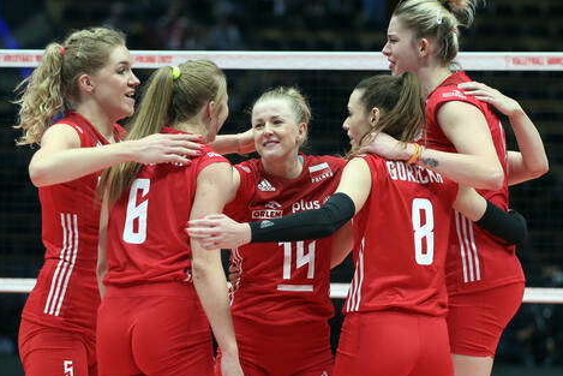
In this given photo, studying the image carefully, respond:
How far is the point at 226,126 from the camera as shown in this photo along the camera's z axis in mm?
24782

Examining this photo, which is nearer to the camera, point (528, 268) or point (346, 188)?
point (346, 188)

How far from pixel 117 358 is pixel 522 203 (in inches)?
680

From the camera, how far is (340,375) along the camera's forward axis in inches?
330

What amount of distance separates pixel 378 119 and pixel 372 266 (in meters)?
0.79

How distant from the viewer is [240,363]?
9.01m

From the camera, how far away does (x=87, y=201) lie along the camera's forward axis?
908cm

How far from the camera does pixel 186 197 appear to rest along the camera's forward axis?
8265mm

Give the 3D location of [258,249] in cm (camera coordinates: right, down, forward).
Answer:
(-11, 29, 919)

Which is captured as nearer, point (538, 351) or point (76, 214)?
point (76, 214)

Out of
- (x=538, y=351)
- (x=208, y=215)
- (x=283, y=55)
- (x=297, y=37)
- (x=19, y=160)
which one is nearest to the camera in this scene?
(x=208, y=215)

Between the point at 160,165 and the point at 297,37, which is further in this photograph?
the point at 297,37

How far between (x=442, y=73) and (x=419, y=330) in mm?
1475

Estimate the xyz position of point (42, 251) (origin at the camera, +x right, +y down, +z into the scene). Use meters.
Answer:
(-2.73, 0.73, 22.51)

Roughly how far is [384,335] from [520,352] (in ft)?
42.1

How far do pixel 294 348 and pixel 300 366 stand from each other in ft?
0.29

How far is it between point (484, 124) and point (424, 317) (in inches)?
37.8

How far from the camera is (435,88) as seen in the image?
9.15m

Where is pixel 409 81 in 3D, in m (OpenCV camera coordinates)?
(0.58, -0.49, 8.96)

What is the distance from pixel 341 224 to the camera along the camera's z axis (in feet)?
26.2

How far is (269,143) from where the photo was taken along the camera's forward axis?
30.0ft

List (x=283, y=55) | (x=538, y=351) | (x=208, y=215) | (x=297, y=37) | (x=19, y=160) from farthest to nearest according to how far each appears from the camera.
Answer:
(x=297, y=37), (x=19, y=160), (x=538, y=351), (x=283, y=55), (x=208, y=215)

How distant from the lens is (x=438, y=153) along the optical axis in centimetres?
843
